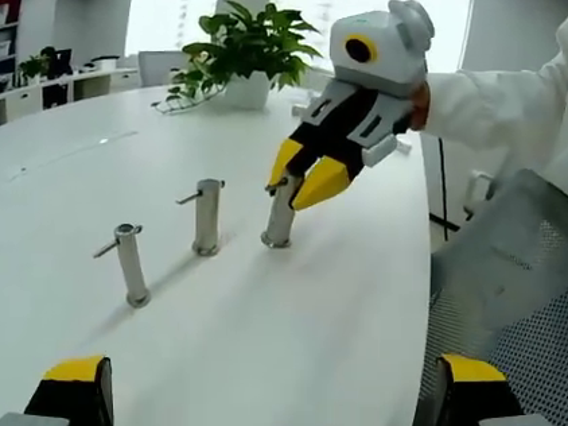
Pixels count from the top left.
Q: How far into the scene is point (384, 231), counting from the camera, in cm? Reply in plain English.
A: The estimated depth of point (384, 231) from the camera is 34 centimetres.
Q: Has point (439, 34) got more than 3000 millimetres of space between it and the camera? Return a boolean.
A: False
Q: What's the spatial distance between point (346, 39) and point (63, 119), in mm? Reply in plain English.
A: As the crow flies, point (346, 39) to point (63, 119) is 778 millimetres.
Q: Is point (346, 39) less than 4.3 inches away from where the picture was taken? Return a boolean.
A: False
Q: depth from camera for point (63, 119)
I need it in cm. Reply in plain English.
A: The camera sees point (63, 119) at a depth of 59 centimetres.
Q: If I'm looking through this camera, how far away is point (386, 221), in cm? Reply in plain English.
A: Point (386, 221) is at a depth of 37 centimetres.
